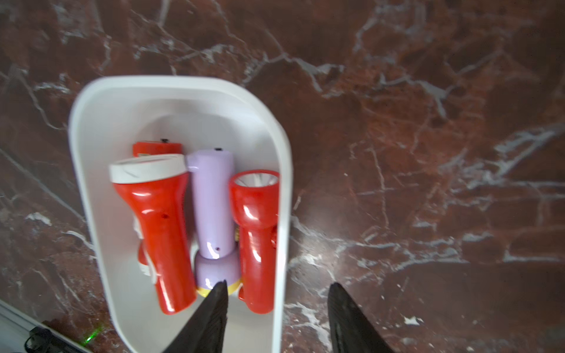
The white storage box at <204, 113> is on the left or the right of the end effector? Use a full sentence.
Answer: Aligning the TCP with the white storage box at <204, 113> requires a shift to the left.
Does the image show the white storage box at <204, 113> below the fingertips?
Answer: No.
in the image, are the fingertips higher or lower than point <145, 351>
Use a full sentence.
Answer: In the image, the fingertips appear higher than point <145, 351>.
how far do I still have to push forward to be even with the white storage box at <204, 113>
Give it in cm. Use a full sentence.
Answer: The approach-axis offset between the TCP and the white storage box at <204, 113> is 12.3 cm.
